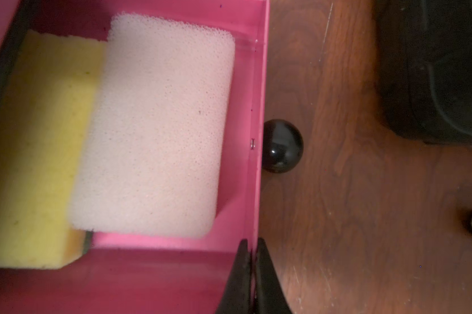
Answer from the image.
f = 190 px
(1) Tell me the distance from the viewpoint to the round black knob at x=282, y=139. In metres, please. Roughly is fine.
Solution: 0.12 m
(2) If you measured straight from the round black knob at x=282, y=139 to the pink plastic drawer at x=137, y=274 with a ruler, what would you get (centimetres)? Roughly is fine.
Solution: 12 cm
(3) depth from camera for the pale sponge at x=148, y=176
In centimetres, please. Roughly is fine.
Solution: 11 cm
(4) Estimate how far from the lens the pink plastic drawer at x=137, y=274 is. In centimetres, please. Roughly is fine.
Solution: 12 cm
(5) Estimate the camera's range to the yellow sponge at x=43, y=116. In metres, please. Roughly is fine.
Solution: 0.11 m
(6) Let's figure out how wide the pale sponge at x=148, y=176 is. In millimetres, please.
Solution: 73 mm
